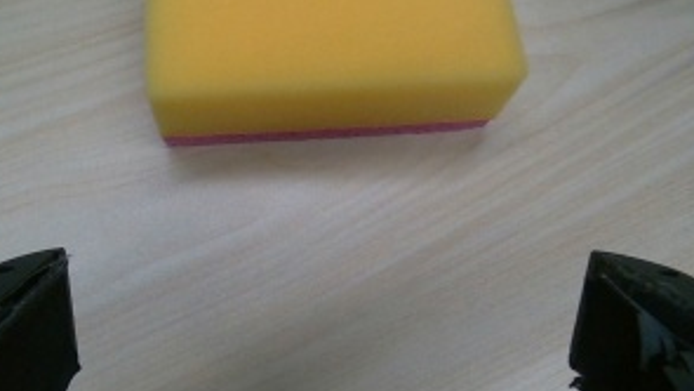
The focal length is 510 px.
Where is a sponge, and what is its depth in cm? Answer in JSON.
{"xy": [330, 38], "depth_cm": 14.5}
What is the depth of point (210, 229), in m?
0.161
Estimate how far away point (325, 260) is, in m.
0.159
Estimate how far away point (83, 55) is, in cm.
17.9
